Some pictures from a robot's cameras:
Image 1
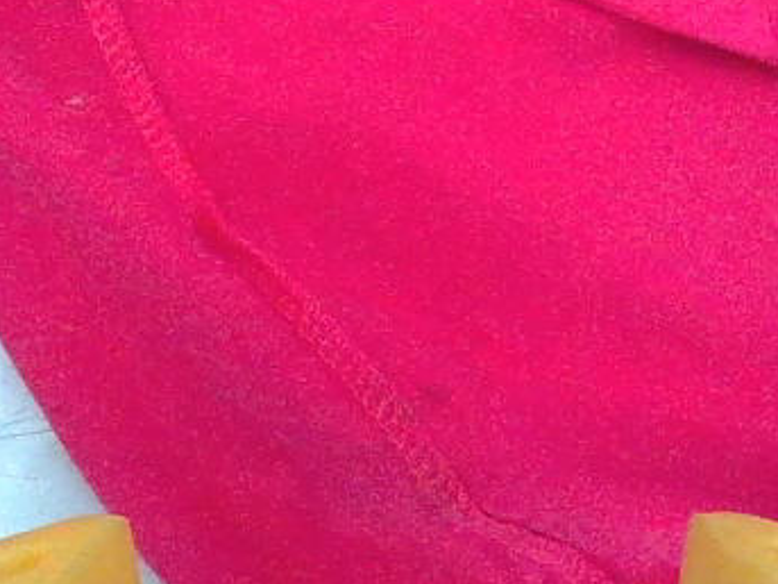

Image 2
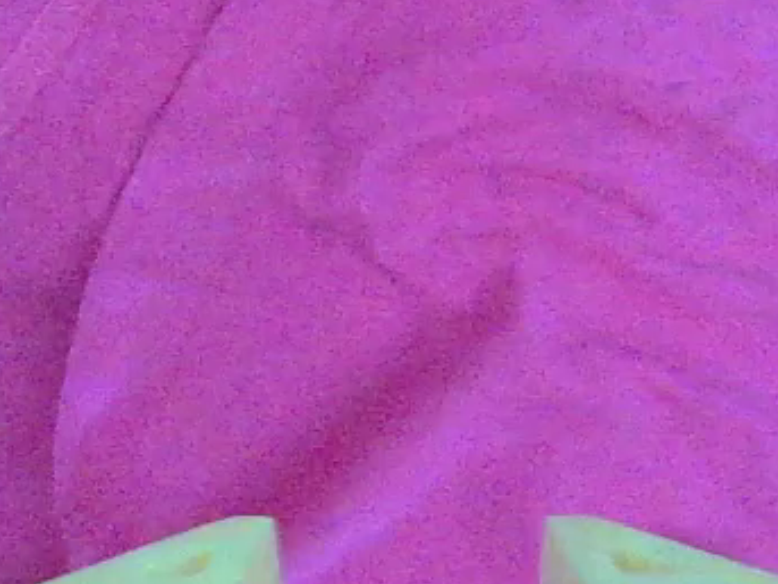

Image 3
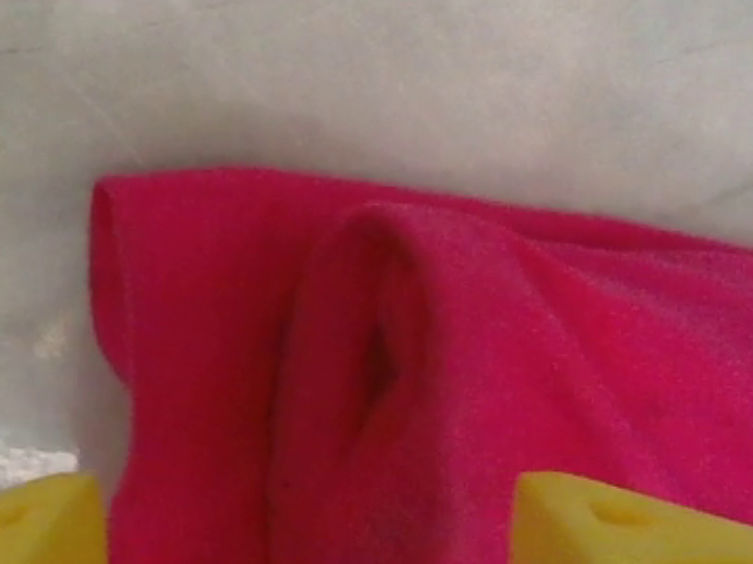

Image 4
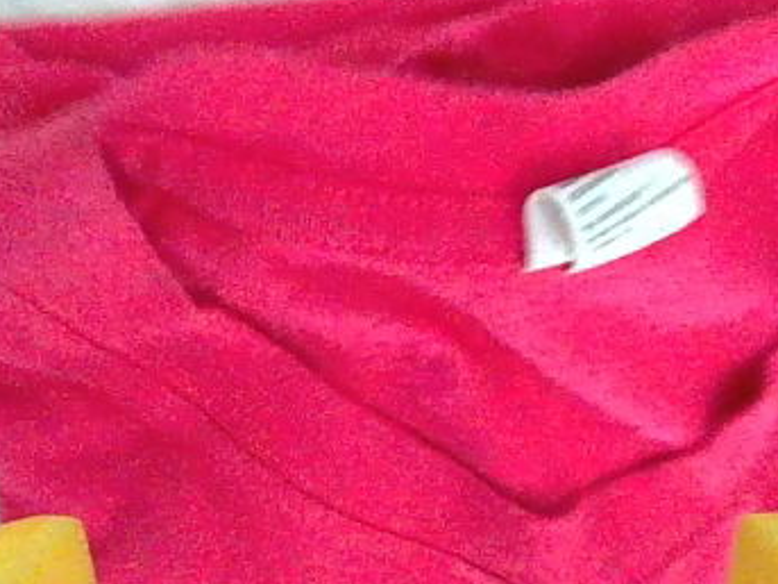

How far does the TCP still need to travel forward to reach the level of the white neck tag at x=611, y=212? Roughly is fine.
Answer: To be level with the white neck tag at x=611, y=212, the gripper must still advance 65 millimeters.
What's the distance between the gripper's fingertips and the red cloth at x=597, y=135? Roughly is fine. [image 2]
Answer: Distance from the fingertips to the red cloth at x=597, y=135: 165 millimeters.
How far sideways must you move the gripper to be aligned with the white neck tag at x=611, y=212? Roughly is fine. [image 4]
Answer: With respect to the gripper tips, the lateral displacement of the white neck tag at x=611, y=212 is 34 millimeters right.
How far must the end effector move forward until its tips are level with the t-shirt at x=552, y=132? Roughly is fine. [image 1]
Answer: Measured along the approach axis, the fingertips are short of the t-shirt at x=552, y=132 by 117 millimeters.
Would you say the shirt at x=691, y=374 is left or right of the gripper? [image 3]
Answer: To grasp the shirt at x=691, y=374, the jaws have to slide right.
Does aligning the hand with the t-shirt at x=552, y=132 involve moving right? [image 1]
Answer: Yes.
